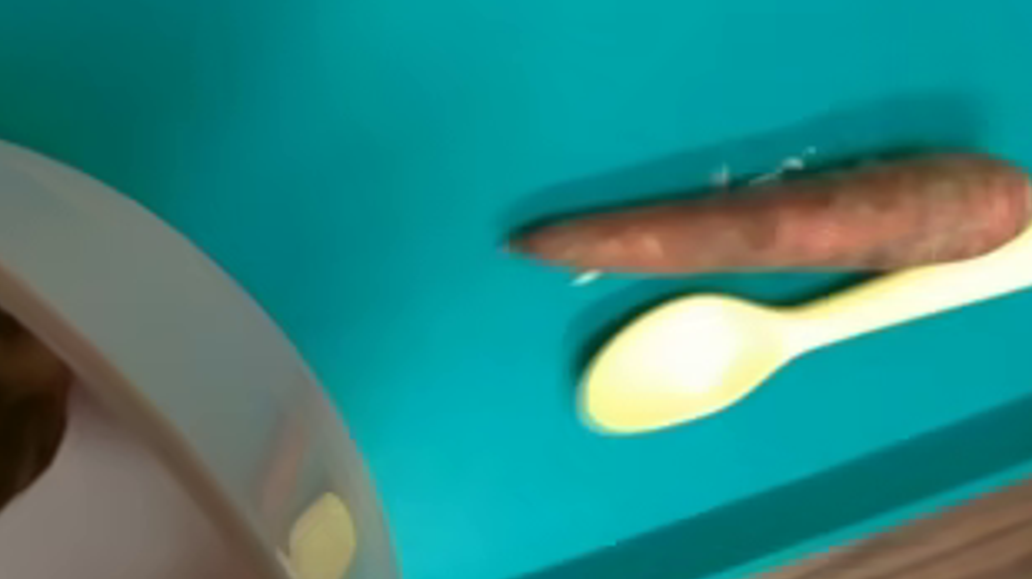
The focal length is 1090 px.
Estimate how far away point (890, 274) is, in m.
0.27
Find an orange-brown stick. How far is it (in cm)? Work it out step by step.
Location: (930, 207)
Edge pixels: (769, 185), (781, 268)
Span in the image = √((781 - 769)² + (268 - 185)²) = 84 px
Real span ≈ 2.0 cm
Distance from the camera = focal length × real span / span in the image = 1090 × 2.0 / 84 = 26.0 cm
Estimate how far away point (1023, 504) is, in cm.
31.8
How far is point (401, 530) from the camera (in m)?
0.29
